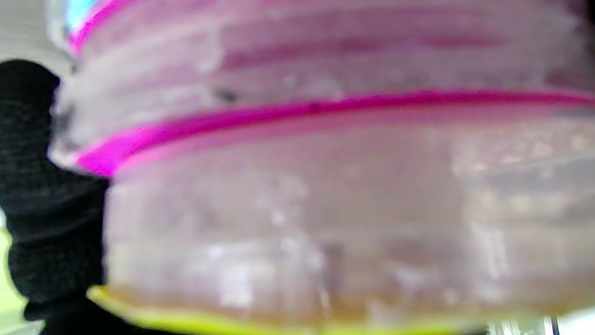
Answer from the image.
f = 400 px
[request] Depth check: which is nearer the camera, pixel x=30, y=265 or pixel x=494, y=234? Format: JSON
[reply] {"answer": "pixel x=494, y=234"}
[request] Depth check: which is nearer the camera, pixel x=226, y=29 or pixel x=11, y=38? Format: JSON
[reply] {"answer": "pixel x=226, y=29"}
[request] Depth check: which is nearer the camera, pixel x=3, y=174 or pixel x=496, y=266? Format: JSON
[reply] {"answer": "pixel x=496, y=266"}
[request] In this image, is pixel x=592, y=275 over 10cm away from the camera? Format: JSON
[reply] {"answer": false}
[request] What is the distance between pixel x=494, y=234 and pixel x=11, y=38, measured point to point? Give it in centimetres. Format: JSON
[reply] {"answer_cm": 10.7}
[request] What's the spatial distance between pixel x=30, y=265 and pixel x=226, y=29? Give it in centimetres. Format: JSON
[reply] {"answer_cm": 6.6}
